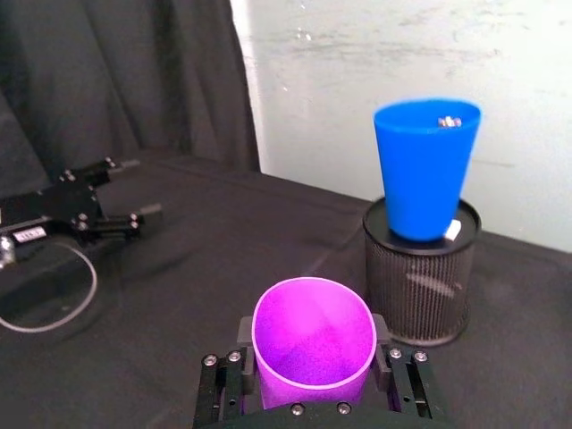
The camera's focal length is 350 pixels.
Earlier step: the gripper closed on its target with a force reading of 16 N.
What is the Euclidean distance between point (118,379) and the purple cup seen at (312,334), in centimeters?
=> 20.9 centimetres
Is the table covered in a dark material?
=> Yes, it is dark.
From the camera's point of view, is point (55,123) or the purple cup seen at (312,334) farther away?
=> point (55,123)
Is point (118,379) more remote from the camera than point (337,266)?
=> no
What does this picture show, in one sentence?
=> It shows a gripper holding a purple cup near a blue cup that rests on a black ridged cylinder.
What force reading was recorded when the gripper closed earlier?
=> 16 N
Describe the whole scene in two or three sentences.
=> A gripper in the foreground holds a bright purple or magenta cup over a dark surface. Behind it, a blue cup stands on top of a black cylindrical object with ridged sides. Another black gripper is visible at the left, with a dark curtain and a pale wall in the background.
